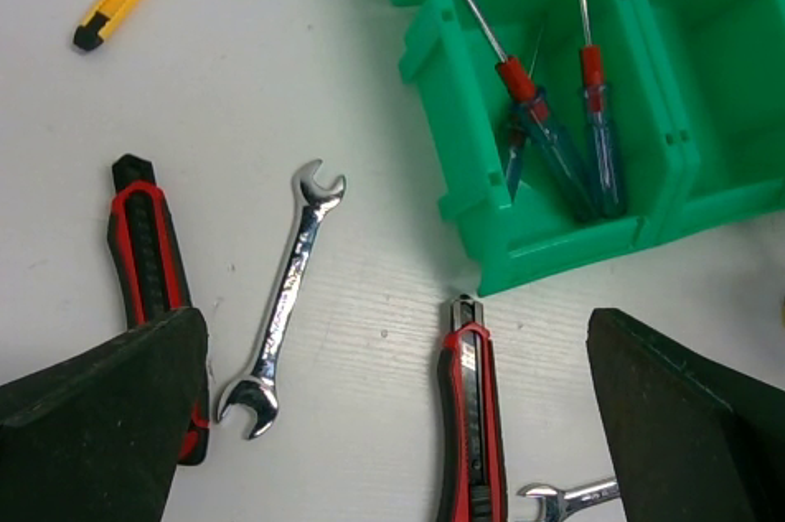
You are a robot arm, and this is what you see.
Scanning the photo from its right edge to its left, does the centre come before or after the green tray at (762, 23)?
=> After.
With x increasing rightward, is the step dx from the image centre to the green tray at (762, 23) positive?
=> Yes.
